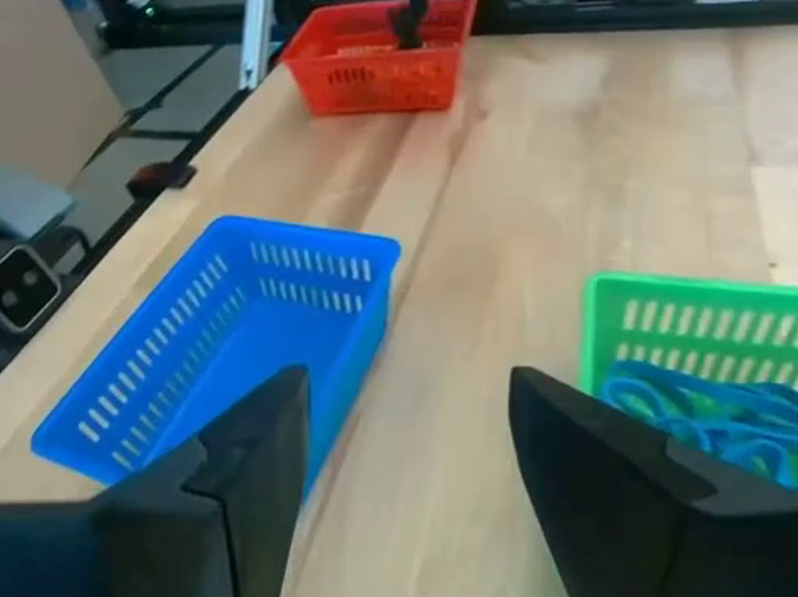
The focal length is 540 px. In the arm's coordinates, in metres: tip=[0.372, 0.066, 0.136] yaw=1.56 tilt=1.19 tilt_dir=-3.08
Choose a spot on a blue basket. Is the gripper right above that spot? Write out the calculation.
Blue basket: pixel (268, 301)
Where the gripper would land: below the image
Offset right in the image ≈ -0.087 m
Offset up in the image ≈ 0.168 m
Image right, in the arm's axes = (cos(yaw), sin(yaw)) = (cos(1.56), sin(1.56)) = (0.011, 1.000)
Image up, in the arm's axes = (-sin(yaw), cos(yaw)) = (-1.000, 0.011)
Move = offset right × image right + offset up × image up = -0.087 × (0.011, 1.000) + 0.168 × (-1.000, 0.011) = (-0.169, -0.085) m
Target = tip + move = (0.372, 0.066) + (-0.169, -0.085) = (0.203, -0.019) m
Distance to move = √((-0.169)² + (-0.085)²) = 0.189 m
Lined up (within 0.02 m)? 0.189 ≥ 0.02, so no
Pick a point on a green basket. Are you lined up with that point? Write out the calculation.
Green basket: pixel (721, 330)
Where the gripper would land: below the image
Offset right in the image ≈ 0.127 m
Offset up in the image ≈ 0.086 m
Image right, in the arm's axes = (cos(yaw), sin(yaw)) = (cos(1.56), sin(1.56)) = (0.011, 1.000)
Image up, in the arm's axes = (-sin(yaw), cos(yaw)) = (-1.000, 0.011)
Move = offset right × image right + offset up × image up = 0.127 × (0.011, 1.000) + 0.086 × (-1.000, 0.011) = (-0.085, 0.128) m
Target = tip + move = (0.372, 0.066) + (-0.085, 0.128) = (0.287, 0.194) m
Distance to move = √((-0.085)² + 0.128²) = 0.154 m
Lined up (within 0.02 m)? 0.154 ≥ 0.02, so no
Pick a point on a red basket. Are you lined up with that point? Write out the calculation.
Red basket: pixel (358, 76)
Where the gripper would land: below the image
Offset right in the image ≈ -0.023 m
Offset up in the image ≈ 0.381 m
Image right, in the arm's axes = (cos(yaw), sin(yaw)) = (cos(1.56), sin(1.56)) = (0.011, 1.000)
Image up, in the arm's axes = (-sin(yaw), cos(yaw)) = (-1.000, 0.011)
Move = offset right × image right + offset up × image up = -0.023 × (0.011, 1.000) + 0.381 × (-1.000, 0.011) = (-0.381, -0.019) m
Target = tip + move = (0.372, 0.066) + (-0.381, -0.019) = (-0.009, 0.047) m
Distance to move = √((-0.381)² + (-0.019)²) = 0.381 m
Lined up (within 0.02 m)? 0.381 ≥ 0.02, so no
